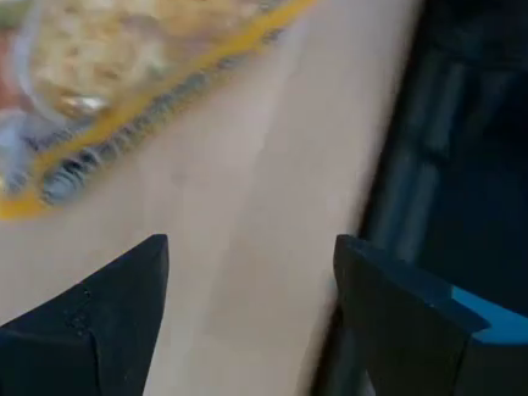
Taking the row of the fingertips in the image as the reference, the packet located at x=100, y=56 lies above it.
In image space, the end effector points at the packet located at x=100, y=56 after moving up.
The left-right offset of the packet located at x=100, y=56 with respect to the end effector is 4.5 cm to the left.
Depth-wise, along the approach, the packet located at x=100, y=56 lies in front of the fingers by 3.0 cm.
